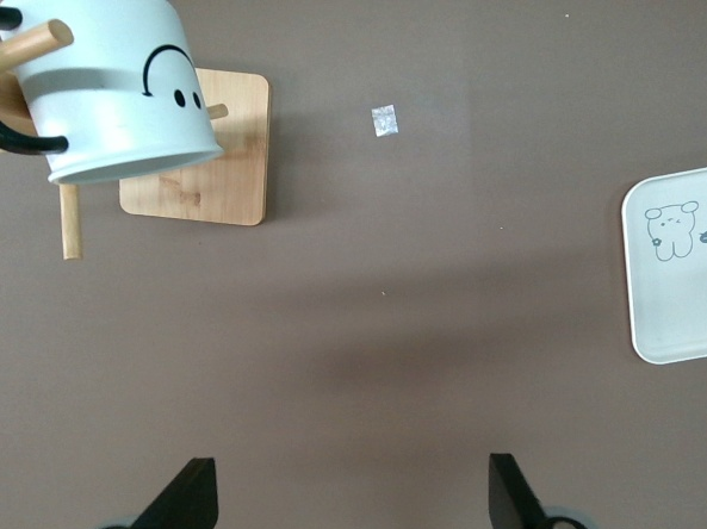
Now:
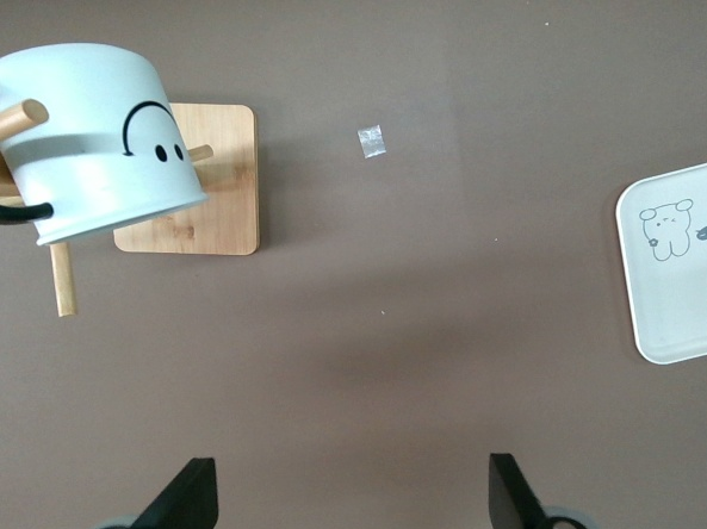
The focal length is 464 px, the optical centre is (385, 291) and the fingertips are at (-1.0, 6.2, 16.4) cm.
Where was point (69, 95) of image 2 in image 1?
[94, 27]
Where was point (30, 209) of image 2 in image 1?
[44, 139]
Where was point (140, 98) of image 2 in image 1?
[163, 40]
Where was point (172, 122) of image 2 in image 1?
[192, 70]
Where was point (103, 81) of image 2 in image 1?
[128, 17]
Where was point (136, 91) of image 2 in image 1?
[160, 33]
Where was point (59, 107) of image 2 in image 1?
[82, 38]
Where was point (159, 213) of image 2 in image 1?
[172, 159]
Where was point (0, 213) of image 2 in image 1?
[16, 140]
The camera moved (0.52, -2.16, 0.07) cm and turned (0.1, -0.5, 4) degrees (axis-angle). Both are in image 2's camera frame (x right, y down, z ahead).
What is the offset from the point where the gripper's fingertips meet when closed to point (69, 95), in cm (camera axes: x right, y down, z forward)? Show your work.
Same point in image 1: (94, 27)
Lens distortion: small
Corrected for the turn = (94, 27) rotated by (-0.1, 0.5, -4) degrees = (82, 50)
Parallax in y = 50 − 95 = -45 px
Pixels from centre = 50 − 291 = -241 px
Depth = (focal length × move down − pixels from centre × move ahead) / parallax = (464 × (-2.16) − (-241) × 0.07) / (-45) = (-1002.24 − (-16.87)) / (-45) = -985.37 / (-45) = 21.9 cm
Right of the camera ≈ -15.1 cm
Down from the camera ≈ -9.3 cm
From the fingertips = (right, down, depth) − fingertips = (-15.1, -9.3, 21.9) − (-1.0, 6.2, 16.4) = (-14.1, -15.5, 5.5) cm
If I closed now, would that point be between the fingertips? no
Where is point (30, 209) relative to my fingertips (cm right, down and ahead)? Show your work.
Same point in image 1: (44, 139)
Lens distortion: small
Corrected for the turn = (44, 139) rotated by (-0.1, 0.5, -4) degrees = (41, 165)
Parallax in y = 165 − 209 = -44 px
Pixels from centre = 165 − 291 = -126 px
Depth = (focal length × move down − pixels from centre × move ahead) / parallax = (464 × (-2.16) − (-126) × 0.07) / (-44) = (-1002.24 − (-8.82)) / (-44) = -993.42 / (-44) = 22.6 cm
Right of the camera ≈ -17.5 cm
Down from the camera ≈ -4.0 cm
From the fingertips = (right, down, depth) − fingertips = (-17.5, -4.0, 22.6) − (-1.0, 6.2, 16.4) = (-16.5, -10.2, 6.2) cm
If I closed now, would that point be between the fingertips? no
